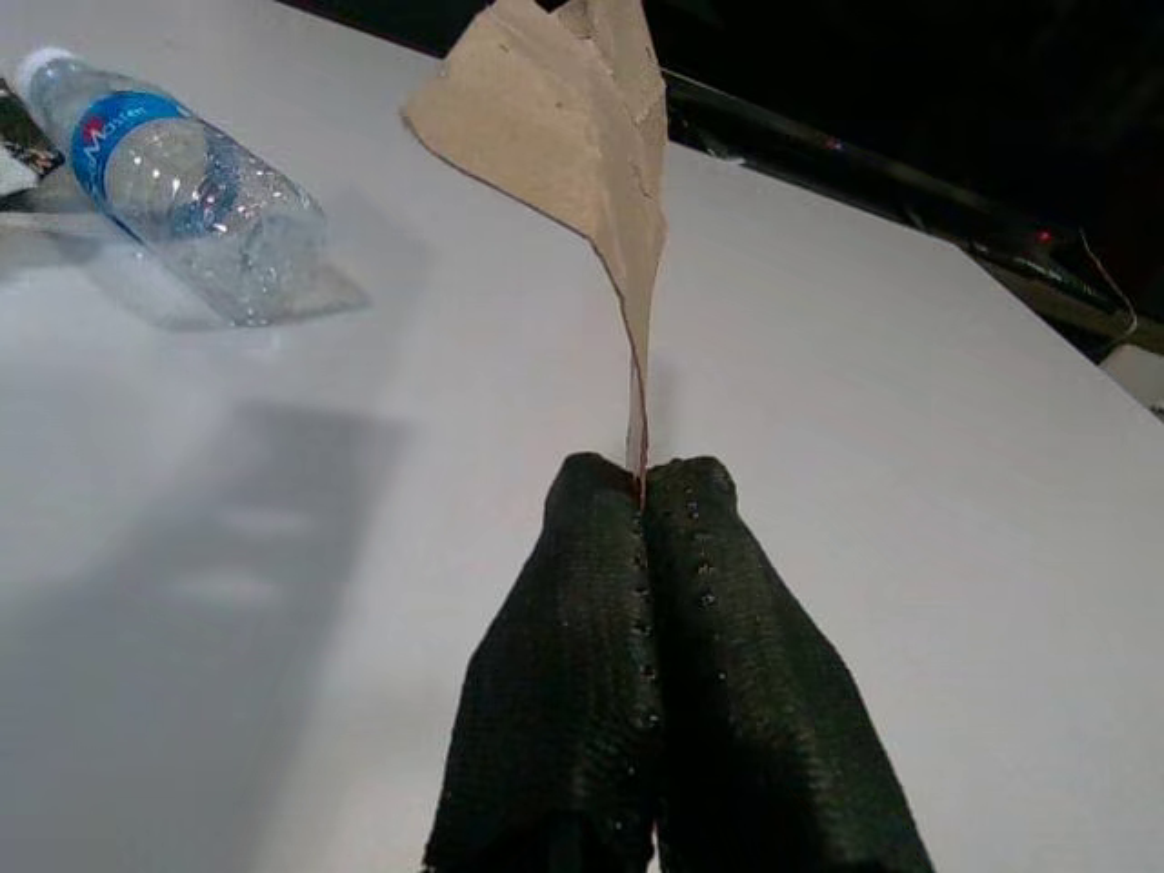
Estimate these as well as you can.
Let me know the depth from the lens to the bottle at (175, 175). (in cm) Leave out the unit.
26.1

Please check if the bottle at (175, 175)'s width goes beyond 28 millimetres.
yes

